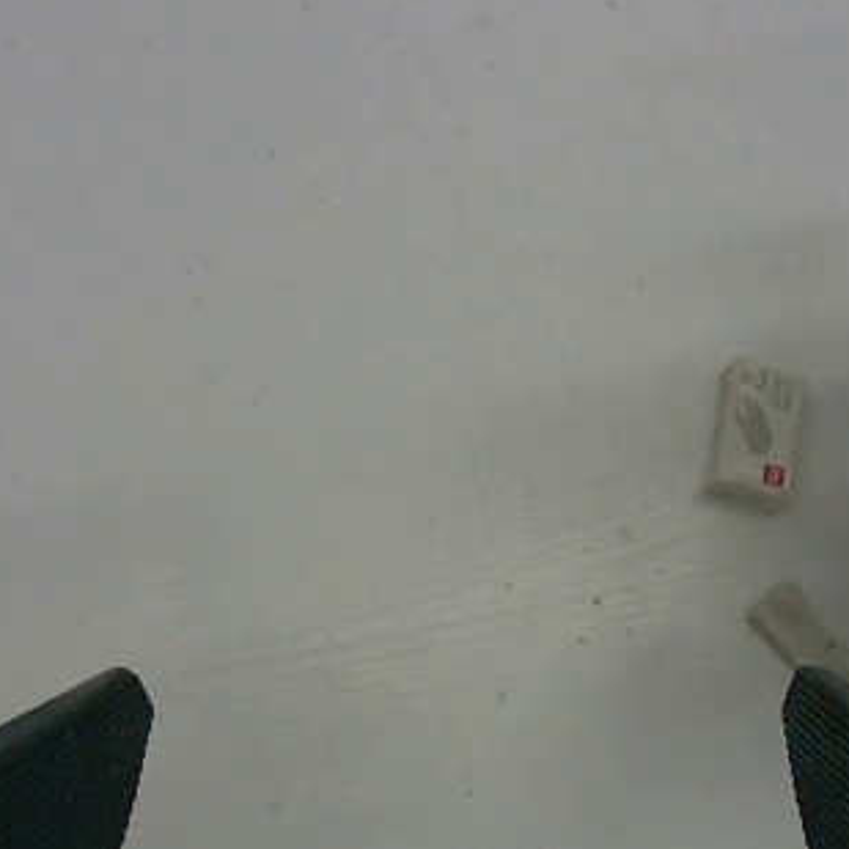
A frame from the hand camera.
Measure the width of the white eraser seen at 759,397 from the image. (in millimetres) No need to be exact.
Answer:
30
Say the depth of the white eraser seen at 759,397. (in millimetres) No need to be exact.
Answer:
412
How long would the white eraser seen at 759,397 be if I held it up to a ruler (millimetres)? No need to be exact.
Answer:
56
